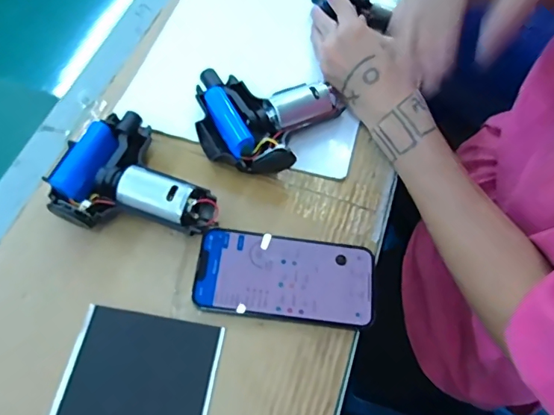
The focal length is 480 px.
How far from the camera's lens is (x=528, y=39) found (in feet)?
1.984

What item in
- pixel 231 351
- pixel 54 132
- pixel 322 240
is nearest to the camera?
pixel 231 351

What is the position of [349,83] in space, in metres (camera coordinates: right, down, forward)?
(0.069, -0.118, 0.459)

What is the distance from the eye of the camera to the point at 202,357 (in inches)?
14.36

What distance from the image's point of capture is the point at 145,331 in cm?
37.0

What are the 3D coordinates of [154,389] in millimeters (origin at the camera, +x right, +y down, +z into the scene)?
(-90, 133, 354)

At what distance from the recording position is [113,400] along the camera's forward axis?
1.139 feet

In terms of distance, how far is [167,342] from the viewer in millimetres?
368

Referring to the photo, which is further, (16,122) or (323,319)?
(16,122)

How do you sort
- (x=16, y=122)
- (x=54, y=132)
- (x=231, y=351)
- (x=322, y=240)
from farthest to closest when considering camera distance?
(x=16, y=122) > (x=54, y=132) > (x=322, y=240) > (x=231, y=351)

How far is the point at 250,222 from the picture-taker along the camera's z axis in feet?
1.399

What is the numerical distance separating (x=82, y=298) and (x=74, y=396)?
74mm

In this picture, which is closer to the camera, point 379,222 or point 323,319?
point 323,319

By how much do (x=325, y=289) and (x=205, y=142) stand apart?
17.2 centimetres

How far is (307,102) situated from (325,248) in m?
0.137

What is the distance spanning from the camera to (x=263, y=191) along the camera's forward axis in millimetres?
440

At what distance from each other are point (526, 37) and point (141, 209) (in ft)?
1.708

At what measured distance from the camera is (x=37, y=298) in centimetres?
37.7

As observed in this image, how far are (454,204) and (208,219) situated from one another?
208 mm

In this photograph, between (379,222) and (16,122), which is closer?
(379,222)

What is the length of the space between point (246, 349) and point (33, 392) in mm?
155

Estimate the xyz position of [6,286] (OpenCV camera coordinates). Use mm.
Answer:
(-212, 62, 379)

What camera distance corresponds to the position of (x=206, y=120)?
0.447 metres
